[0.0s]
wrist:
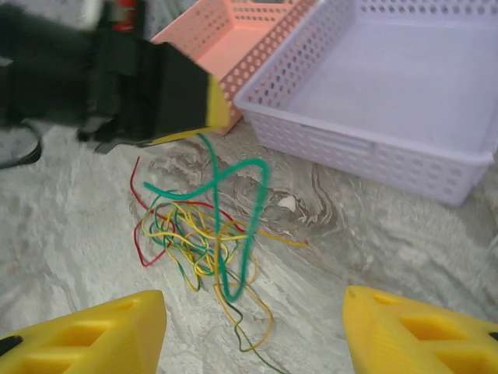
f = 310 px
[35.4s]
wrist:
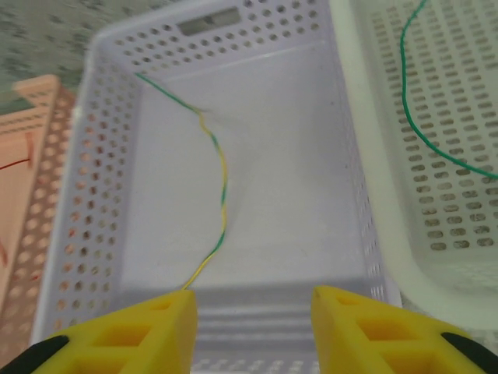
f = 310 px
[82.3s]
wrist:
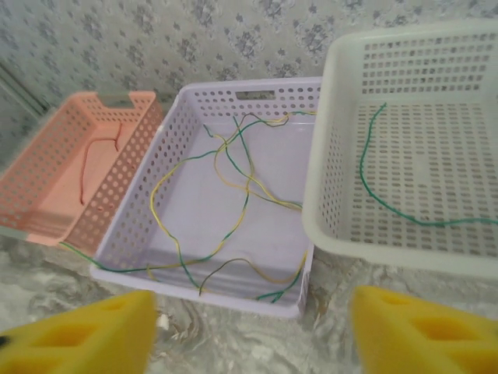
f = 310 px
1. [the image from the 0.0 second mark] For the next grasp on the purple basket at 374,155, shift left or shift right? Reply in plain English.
From what I can see, right.
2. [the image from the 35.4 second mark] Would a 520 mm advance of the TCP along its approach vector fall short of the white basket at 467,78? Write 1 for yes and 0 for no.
0
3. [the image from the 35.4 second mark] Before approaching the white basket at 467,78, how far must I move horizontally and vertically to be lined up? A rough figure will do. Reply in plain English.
Jog 195 mm to the right and 45 mm up.
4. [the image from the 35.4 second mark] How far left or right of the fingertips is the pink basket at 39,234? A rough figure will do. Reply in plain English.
Probably 198 mm to the left.
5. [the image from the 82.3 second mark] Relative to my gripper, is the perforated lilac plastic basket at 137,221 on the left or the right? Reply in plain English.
Left, I think.
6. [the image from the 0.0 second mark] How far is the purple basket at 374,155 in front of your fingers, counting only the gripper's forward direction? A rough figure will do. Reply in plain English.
Close to 205 mm.
